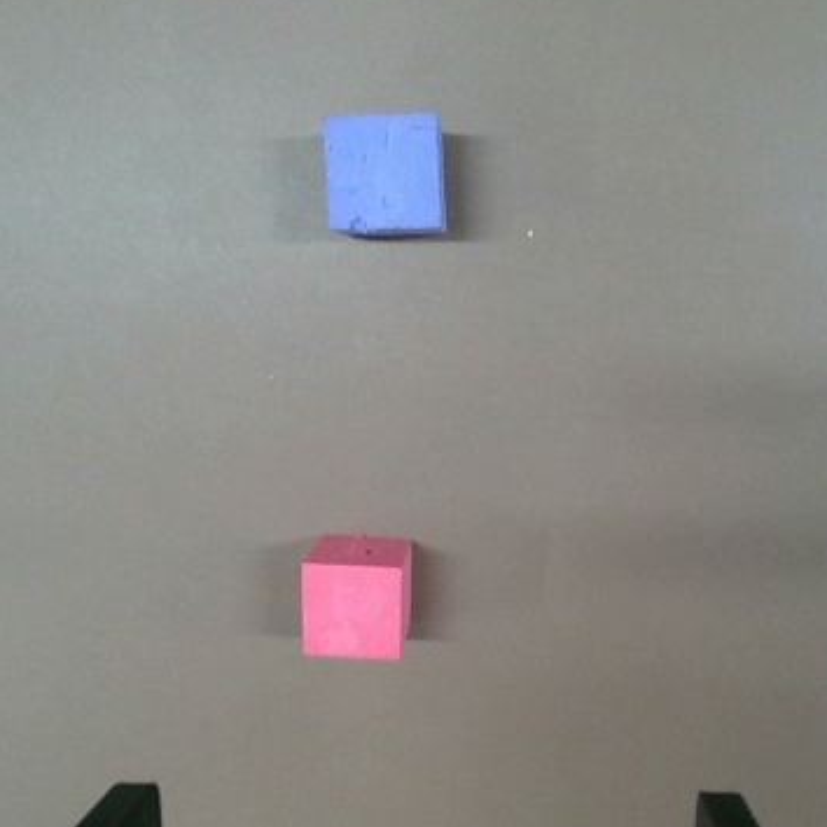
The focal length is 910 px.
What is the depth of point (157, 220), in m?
0.548
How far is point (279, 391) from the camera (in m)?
0.571
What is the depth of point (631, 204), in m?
0.542
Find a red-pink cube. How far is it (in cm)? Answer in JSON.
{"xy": [358, 601], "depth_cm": 54.4}
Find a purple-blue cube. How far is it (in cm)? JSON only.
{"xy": [381, 174], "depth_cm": 48.5}
